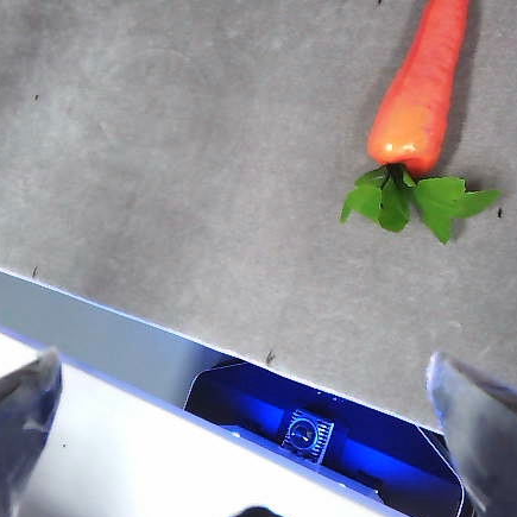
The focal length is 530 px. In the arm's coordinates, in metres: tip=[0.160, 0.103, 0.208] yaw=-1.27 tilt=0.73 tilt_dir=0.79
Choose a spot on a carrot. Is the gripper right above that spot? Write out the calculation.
Carrot: at (417, 89)
Spot straight below the gripper: (379, 391)
Gap right in the image ≈ 0.037 m
Gap up in the image ≈ 0.166 m
Image right, in the arm's axes = (cos(yaw), sin(yaw)) = (cos(-1.27), sin(-1.27)) = (0.296, -0.955)
Image up, in the arm's axes = (-sin(yaw), cos(yaw)) = (0.955, 0.296)
Move = gap right × image right + gap up × image up = 0.037 × (0.296, -0.955) + 0.166 × (0.955, 0.296) = (0.169, 0.014) m
Target = tip + move = (0.160, 0.103) + (0.169, 0.014) = (0.329, 0.117) m
Distance to move = √(0.169² + 0.014²) = 0.170 m
Lined up (within 0.02 m)? 0.170 ≥ 0.02, so no
